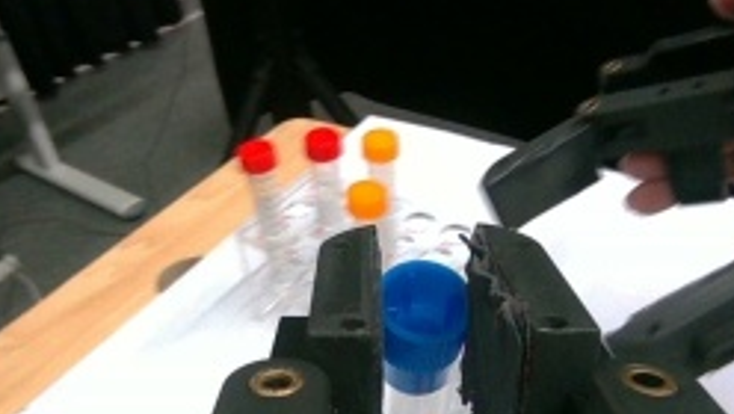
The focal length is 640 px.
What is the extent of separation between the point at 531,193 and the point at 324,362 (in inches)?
6.62

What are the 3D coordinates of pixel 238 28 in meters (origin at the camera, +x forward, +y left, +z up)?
(1.553, 0.303, 0.418)

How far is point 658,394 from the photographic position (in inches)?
2.60

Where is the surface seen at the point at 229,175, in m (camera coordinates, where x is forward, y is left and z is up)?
(0.609, 0.129, 0.028)

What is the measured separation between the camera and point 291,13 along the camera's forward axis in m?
1.502

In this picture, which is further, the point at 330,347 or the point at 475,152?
the point at 475,152

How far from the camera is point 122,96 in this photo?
2.211 metres

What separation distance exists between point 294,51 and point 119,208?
23.07 inches

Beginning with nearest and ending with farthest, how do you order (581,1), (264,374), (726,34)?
(264,374)
(726,34)
(581,1)

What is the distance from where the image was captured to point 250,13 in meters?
1.523

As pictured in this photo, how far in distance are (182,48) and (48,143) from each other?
889 millimetres

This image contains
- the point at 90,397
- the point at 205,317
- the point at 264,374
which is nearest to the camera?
the point at 264,374

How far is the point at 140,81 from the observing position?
230.4cm

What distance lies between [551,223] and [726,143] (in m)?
0.275

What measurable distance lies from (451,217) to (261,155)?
0.387 feet

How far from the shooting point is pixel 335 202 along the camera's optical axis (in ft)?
1.227

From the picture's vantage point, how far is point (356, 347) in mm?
72

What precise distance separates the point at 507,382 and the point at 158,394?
1.127 ft

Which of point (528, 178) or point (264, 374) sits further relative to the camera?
point (528, 178)

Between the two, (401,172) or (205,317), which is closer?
(205,317)

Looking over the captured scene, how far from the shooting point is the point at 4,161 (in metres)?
1.899

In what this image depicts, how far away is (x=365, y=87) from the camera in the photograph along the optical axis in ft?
4.898

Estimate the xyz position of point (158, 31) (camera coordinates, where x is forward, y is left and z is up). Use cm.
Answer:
(263.3, 83.5, 70.0)
